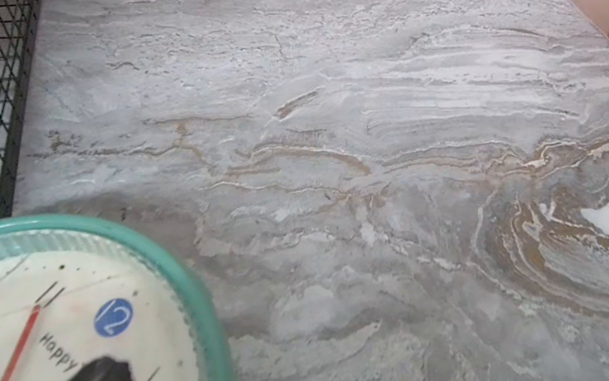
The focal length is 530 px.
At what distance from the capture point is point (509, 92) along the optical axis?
0.257m

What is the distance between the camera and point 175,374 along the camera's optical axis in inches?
6.22

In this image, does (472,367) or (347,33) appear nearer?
(472,367)

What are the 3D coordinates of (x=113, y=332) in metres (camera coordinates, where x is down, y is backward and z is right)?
(0.034, -0.167, -0.051)

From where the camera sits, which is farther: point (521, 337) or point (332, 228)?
point (332, 228)

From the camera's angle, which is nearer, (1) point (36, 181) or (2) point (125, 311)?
(2) point (125, 311)

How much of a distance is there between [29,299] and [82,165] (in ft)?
0.264

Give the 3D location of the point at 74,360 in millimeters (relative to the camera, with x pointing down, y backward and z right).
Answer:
(40, -164, -59)

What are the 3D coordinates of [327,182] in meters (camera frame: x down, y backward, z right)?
(-0.004, -0.233, 0.011)

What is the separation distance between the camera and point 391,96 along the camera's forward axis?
0.259 m

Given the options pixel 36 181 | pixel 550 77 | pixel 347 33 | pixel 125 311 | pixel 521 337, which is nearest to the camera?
pixel 125 311

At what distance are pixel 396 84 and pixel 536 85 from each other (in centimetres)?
7.4

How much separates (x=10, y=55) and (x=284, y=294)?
18.2cm

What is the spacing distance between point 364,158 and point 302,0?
116 mm

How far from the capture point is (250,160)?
0.241 m

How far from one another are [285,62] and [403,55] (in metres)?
0.063

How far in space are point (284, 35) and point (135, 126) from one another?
88 millimetres

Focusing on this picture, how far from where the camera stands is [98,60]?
0.922 ft

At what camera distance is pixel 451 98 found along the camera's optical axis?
256 mm

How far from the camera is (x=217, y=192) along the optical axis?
0.233 meters

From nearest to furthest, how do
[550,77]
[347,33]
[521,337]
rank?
[521,337] → [550,77] → [347,33]

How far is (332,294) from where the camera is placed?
20.5 centimetres

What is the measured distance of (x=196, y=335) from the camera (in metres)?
0.162
